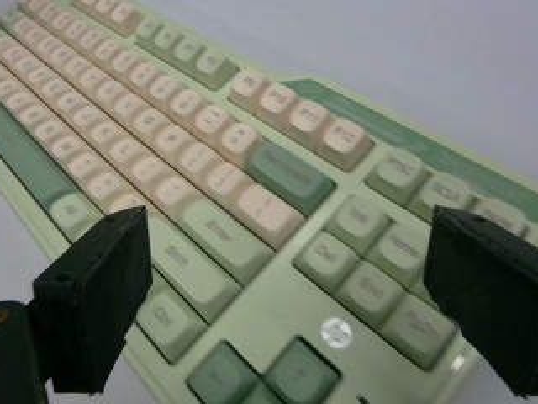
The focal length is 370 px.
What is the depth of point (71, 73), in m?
0.216
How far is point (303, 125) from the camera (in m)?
0.161
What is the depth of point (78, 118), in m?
0.194
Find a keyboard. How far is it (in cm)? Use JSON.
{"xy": [113, 115], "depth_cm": 19.6}
